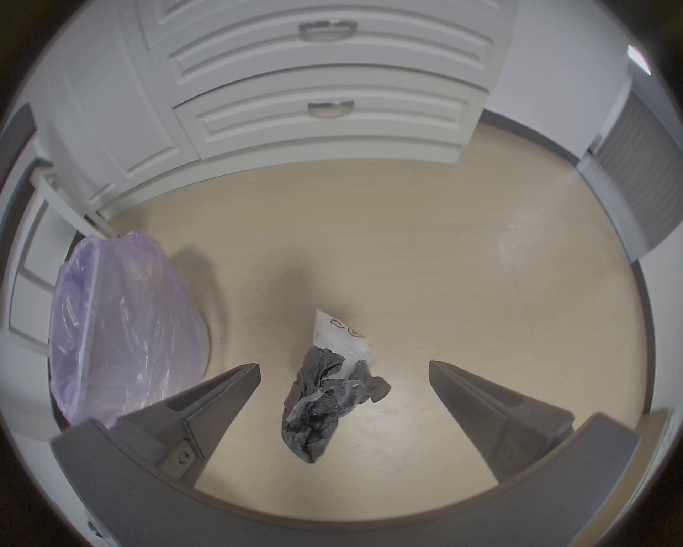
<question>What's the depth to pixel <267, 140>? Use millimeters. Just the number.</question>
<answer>411</answer>
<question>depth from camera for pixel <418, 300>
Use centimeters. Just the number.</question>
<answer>32.1</answer>
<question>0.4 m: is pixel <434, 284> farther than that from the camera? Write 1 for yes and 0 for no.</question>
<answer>0</answer>
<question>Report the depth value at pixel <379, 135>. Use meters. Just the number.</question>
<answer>0.418</answer>
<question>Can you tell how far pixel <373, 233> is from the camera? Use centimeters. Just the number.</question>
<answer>38.2</answer>
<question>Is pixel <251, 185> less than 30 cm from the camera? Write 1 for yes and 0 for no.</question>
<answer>0</answer>
